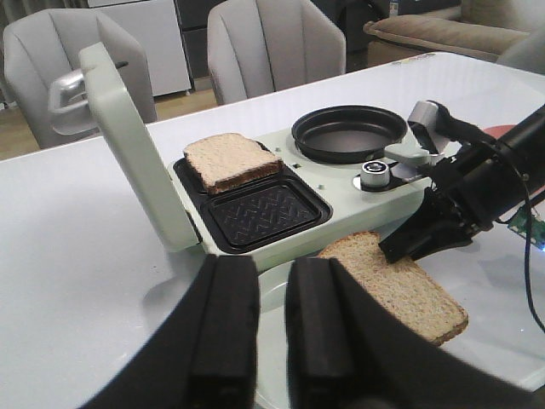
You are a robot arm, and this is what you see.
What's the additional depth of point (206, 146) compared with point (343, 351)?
About 0.520 meters.
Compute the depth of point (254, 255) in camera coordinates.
About 0.424 meters.
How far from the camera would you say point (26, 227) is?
About 0.609 meters.
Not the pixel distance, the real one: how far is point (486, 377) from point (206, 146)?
About 0.558 meters.
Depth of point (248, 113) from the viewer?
About 0.907 meters.
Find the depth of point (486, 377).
About 0.064 meters.
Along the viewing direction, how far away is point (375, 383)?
About 0.069 meters.
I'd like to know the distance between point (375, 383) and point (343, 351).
About 0.011 meters.
